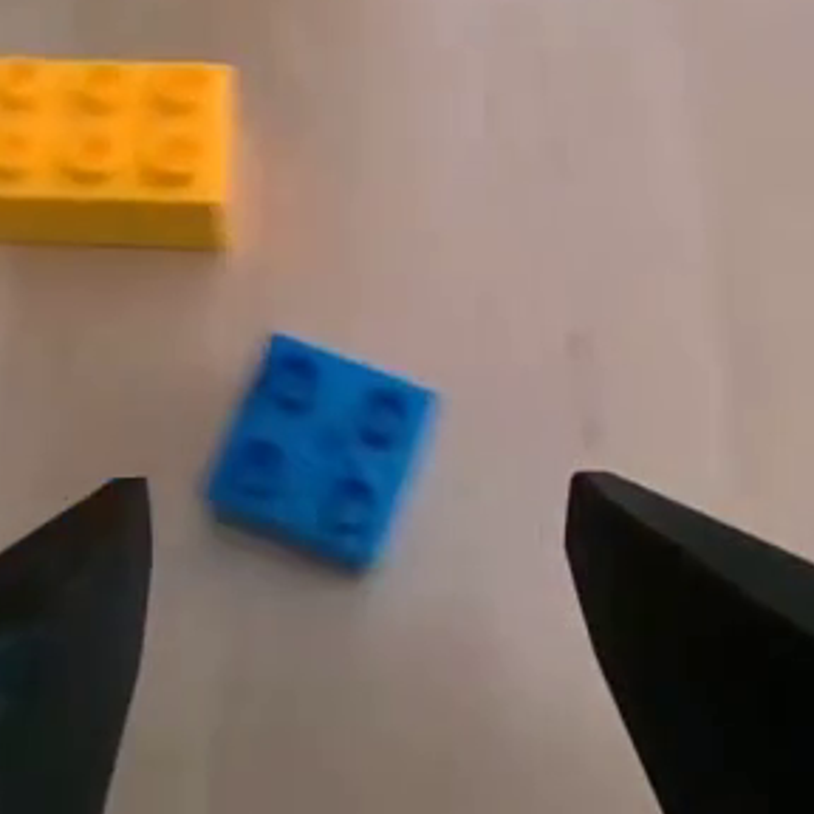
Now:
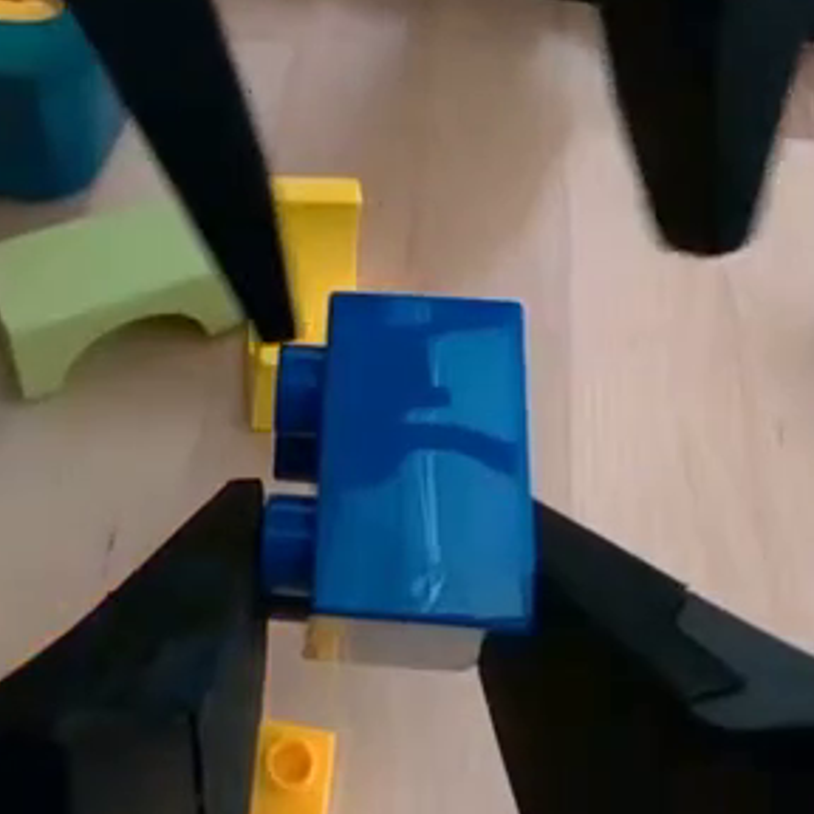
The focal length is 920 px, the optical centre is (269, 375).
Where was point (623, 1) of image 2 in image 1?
moved
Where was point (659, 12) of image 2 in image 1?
moved
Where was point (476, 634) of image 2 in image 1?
on the gripper
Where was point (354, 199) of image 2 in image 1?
out of view
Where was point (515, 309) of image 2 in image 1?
moved
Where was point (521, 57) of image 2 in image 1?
out of view
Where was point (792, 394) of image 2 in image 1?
out of view
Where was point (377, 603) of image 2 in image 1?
moved
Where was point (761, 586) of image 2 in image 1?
out of view
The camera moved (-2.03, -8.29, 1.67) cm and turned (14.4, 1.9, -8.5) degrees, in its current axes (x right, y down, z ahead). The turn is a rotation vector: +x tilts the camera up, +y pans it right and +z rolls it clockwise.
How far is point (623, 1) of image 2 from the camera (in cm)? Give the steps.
In image 1: it moved, so can't triangulate
Depth ~ 8.7 cm
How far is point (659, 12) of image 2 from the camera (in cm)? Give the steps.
In image 1: it moved, so can't triangulate
Depth ~ 8.1 cm
